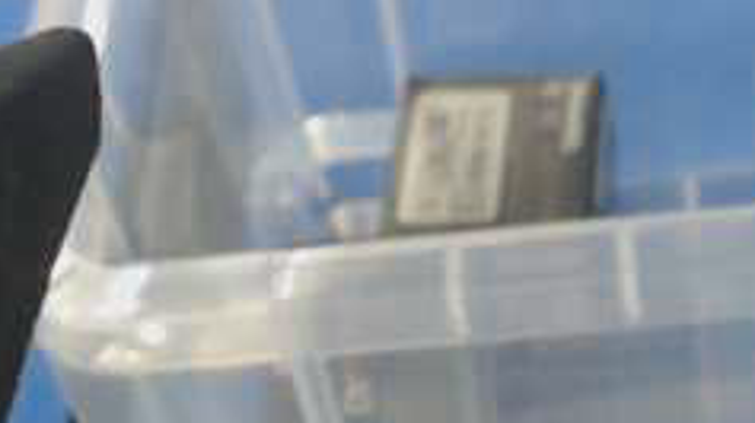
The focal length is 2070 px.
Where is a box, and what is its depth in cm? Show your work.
Pixel: (498, 154)
Opposite edges: (396, 155), (600, 155)
Size in the image = 600 - 396 = 204 px
Real size ~ 5.2 cm
Distance = focal length * real size / size in the image = 2070 * 5.2 / 204 = 52.8 cm
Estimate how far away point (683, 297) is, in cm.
34.7
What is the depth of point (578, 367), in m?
0.37
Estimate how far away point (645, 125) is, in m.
0.57
